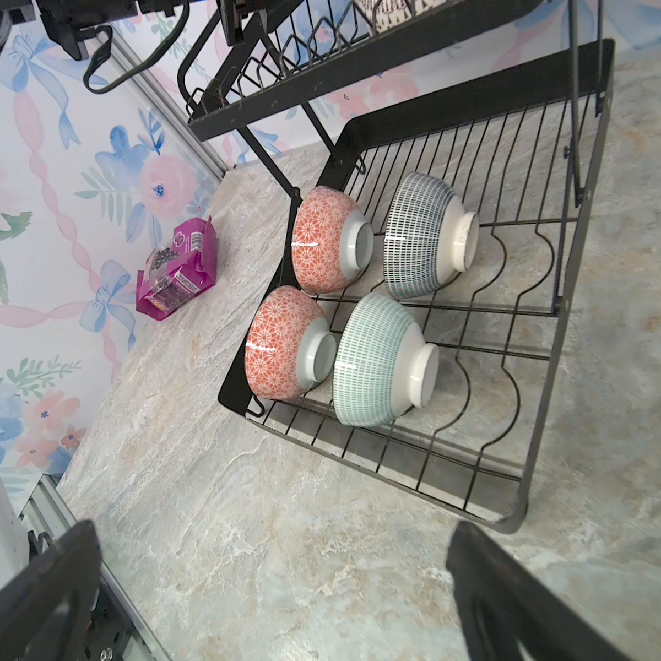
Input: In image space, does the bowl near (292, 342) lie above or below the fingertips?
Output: Above.
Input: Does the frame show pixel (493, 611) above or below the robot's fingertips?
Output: Below.
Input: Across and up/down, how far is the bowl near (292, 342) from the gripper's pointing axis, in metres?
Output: Right by 0.01 m / down by 0.08 m.
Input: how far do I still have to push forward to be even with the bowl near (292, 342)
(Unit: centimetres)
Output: 25 cm.
